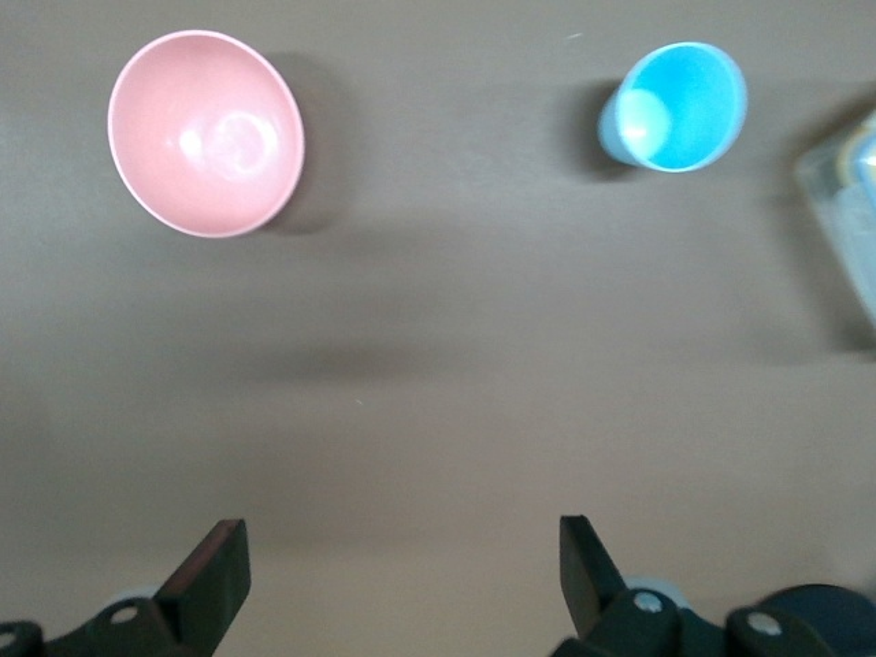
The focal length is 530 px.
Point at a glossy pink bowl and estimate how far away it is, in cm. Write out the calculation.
Pixel: (205, 129)
Edge pixels: (121, 176), (289, 92)
Apparent span = √((289 - 121)² + (176 - 92)²) = 188 px
Physical span ≈ 13.3 cm
Distance = focal length × physical span / apparent span = 530 × 13.3 / 188 = 37.5 cm
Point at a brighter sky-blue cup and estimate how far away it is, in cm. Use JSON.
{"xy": [674, 117], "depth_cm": 39.3}
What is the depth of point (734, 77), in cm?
32.4
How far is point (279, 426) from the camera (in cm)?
46.9
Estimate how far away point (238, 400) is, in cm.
46.3
